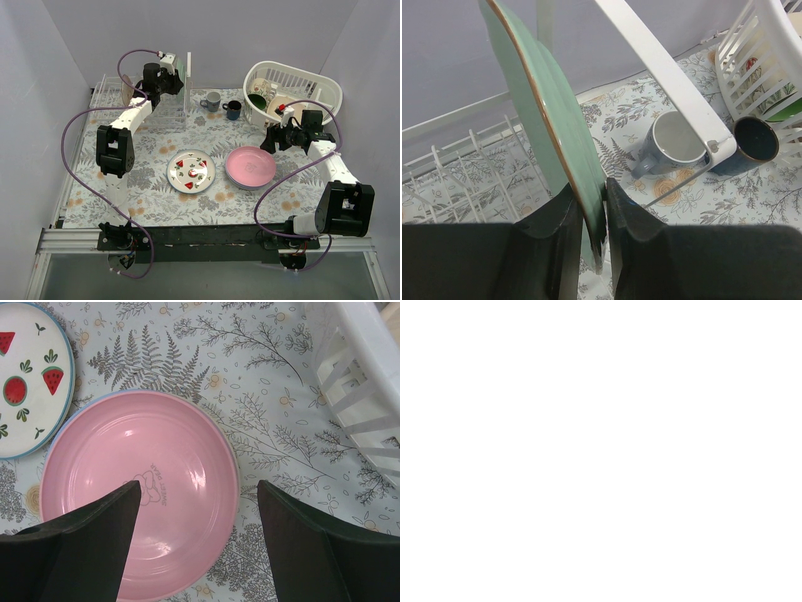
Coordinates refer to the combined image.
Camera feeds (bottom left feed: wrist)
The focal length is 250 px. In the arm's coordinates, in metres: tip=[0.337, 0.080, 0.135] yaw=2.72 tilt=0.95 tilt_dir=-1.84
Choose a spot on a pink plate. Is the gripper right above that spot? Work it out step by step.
Pink plate: pixel (143, 508)
Spot straight below the gripper: (218, 480)
Gap right in the image ≈ -0.078 m
Gap up in the image ≈ -0.031 m
Image right, in the arm's axes = (cos(yaw), sin(yaw)) = (cos(2.72), sin(2.72)) = (-0.912, 0.409)
Image up, in the arm's axes = (-sin(yaw), cos(yaw)) = (-0.409, -0.912)
Move = gap right * image right + gap up * image up = -0.078 * (-0.912, 0.409) + (-0.031) * (-0.409, -0.912) = (0.084, -0.004) m
Target = tip + move = (0.337, 0.080) + (0.084, -0.004) = (0.421, 0.076) m
Length of the move = sqrt(0.084^2 + (-0.004)^2) = 0.084 m
Lined up (within 0.02 m)? 0.084 >= 0.02, so no
